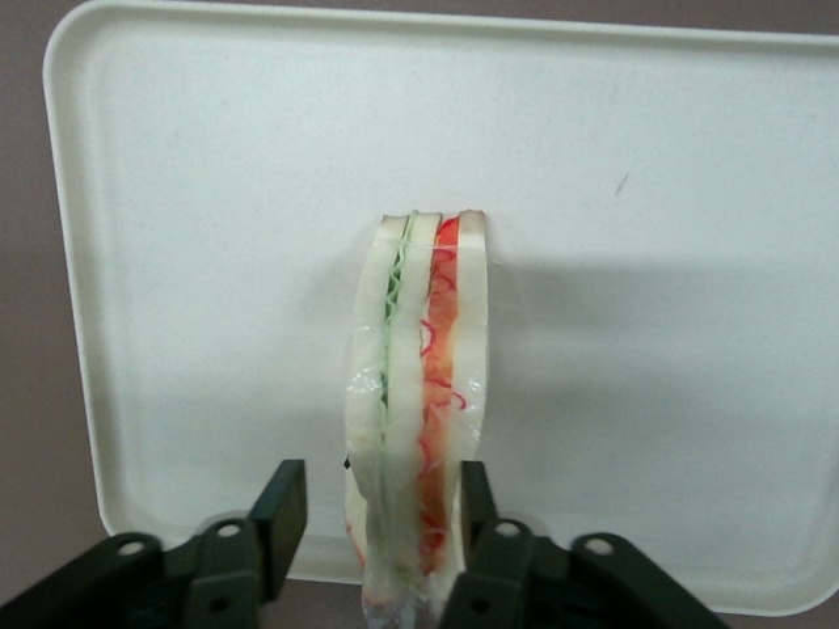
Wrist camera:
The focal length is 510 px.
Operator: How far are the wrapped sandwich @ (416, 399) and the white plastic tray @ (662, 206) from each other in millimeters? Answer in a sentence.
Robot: My estimate is 139 mm.
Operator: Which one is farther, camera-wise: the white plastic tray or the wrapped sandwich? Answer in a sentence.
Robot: The white plastic tray, it's more distant.
